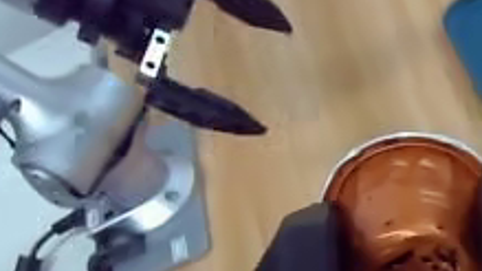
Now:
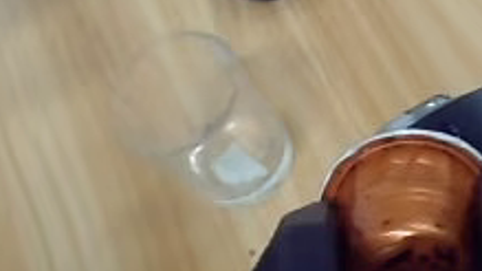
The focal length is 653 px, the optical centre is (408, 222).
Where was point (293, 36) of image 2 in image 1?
out of view
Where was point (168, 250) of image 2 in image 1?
out of view
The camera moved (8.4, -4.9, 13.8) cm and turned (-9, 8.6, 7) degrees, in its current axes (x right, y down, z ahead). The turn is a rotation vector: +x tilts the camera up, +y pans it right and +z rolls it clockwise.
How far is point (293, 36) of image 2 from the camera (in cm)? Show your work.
Same point in image 1: out of view, so can't triangulate
Estimated depth ~ 43.7 cm
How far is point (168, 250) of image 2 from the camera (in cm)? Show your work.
Same point in image 1: out of view, so can't triangulate
Estimated depth ~ 40.0 cm
